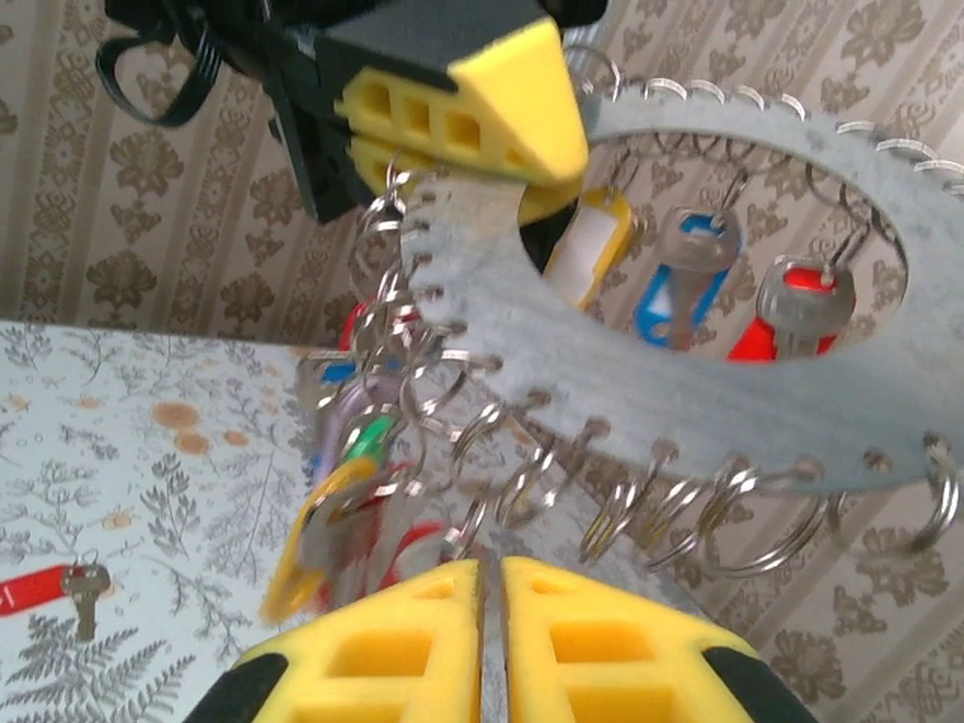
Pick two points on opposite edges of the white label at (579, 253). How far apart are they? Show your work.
True size: about 1.4 cm
Edge pixels: (558, 245), (597, 261)
Apparent size = sqrt((597 - 558)^2 + (261 - 245)^2) = 42 px
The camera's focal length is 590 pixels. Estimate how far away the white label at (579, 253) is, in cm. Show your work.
Depth = focal length * true size / apparent size = 590 * 1.4 / 42 = 19.7 cm
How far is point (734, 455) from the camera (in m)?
0.094
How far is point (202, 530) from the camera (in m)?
0.426
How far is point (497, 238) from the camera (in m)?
0.131
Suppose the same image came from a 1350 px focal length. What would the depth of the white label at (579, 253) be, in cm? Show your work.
Depth = focal length * true size / apparent size = 1350 * 1.4 / 42 = 45.0 cm
